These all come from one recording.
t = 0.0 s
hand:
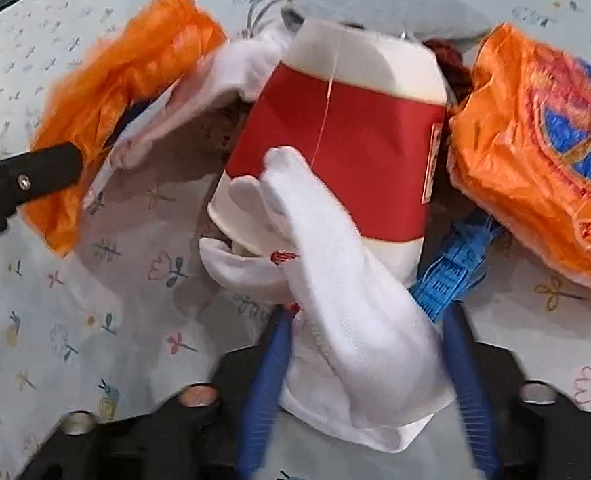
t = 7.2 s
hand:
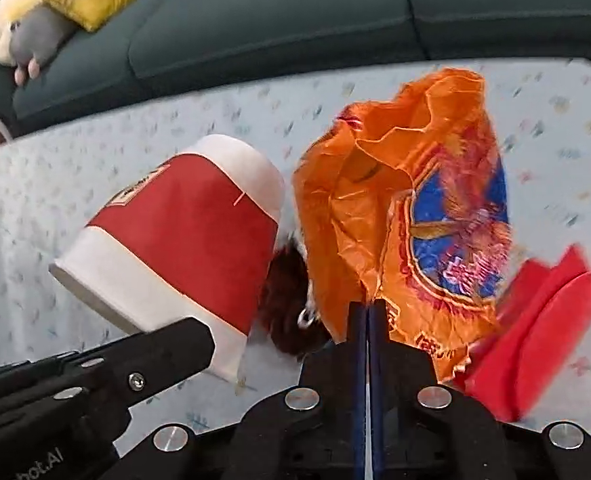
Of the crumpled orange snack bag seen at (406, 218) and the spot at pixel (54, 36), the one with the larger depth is the spot at pixel (54, 36).
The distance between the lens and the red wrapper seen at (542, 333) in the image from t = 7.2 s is 16.3 centimeters.
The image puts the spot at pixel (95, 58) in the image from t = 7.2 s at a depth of 98.6 centimeters.
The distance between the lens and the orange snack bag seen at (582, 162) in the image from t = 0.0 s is 12.9 centimeters.
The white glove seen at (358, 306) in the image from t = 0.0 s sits 10.4 centimeters from the camera.
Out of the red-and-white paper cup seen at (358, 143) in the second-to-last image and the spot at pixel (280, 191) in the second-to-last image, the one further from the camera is the red-and-white paper cup seen at (358, 143) in the second-to-last image.
